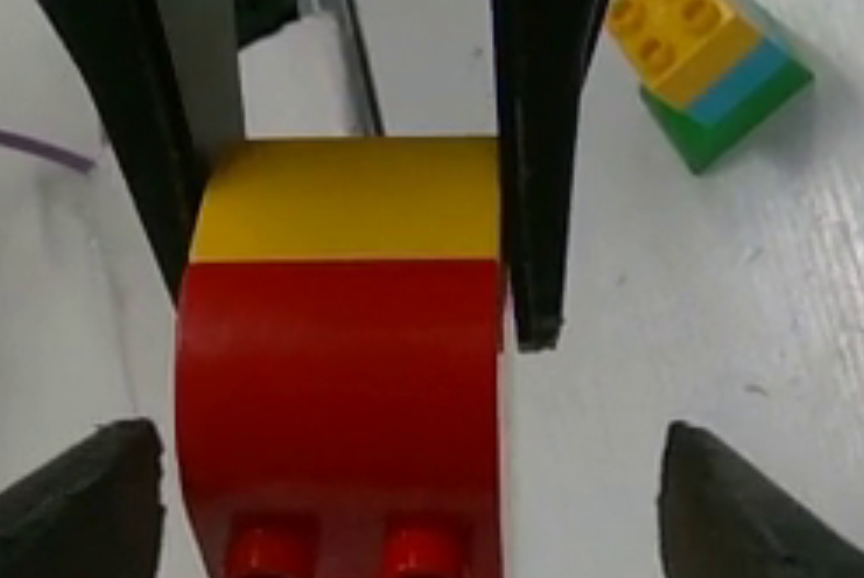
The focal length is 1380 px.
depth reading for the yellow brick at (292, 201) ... 0.14 m
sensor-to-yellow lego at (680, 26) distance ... 0.38 m
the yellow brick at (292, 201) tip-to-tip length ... 0.03 m
